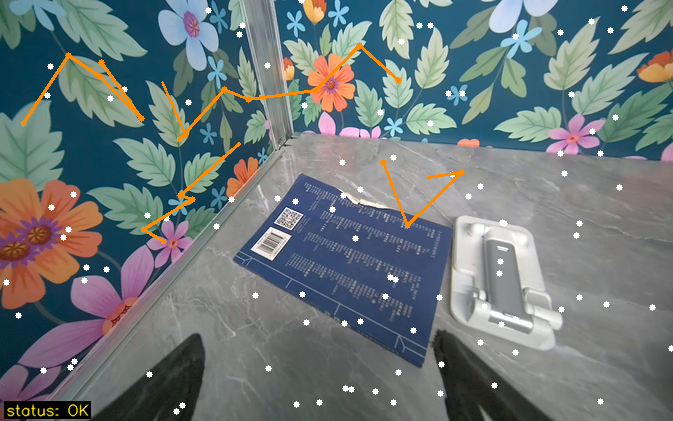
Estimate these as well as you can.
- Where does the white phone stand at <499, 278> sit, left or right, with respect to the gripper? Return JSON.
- {"answer": "right"}
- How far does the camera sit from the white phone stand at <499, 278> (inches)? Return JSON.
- {"answer_in": 7.1}
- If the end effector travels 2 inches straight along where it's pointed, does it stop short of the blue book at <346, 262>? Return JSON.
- {"answer": true}
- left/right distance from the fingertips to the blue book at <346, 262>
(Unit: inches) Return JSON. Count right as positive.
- {"right_in": 0.9}
